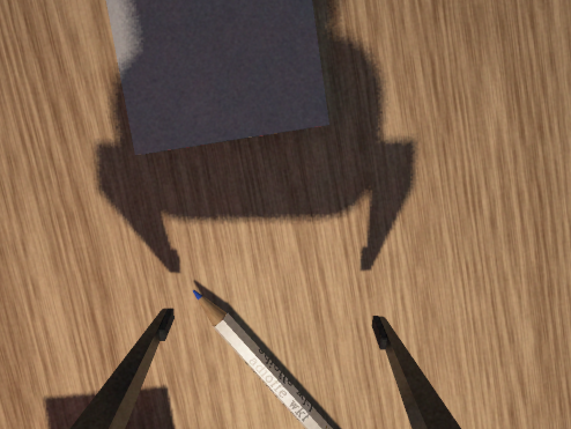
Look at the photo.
Query: What depth would a depth sensor at the camera report for the pencil at x=281, y=386 (centimeters)? Roughly is fine. Return JSON.
Result: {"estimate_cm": 20}
Query: in the picture how much farther away the point at x=527, y=260 is than the point at x=67, y=73
Use centimeters. Roughly is fine. Return JSON.
Result: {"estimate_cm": 3}
Query: distance camera the point at x=430, y=95
Use centimeters. Roughly is fine. Return JSON.
Result: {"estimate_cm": 19}
Query: is the point at x=62, y=125 further away than 8 centimetres from cam
Return JSON.
Result: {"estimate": true}
Query: Please tell me the depth of the tile at x=215, y=36 as seen from the camera. Use centimeters. Roughly is fine. Return JSON.
Result: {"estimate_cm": 18}
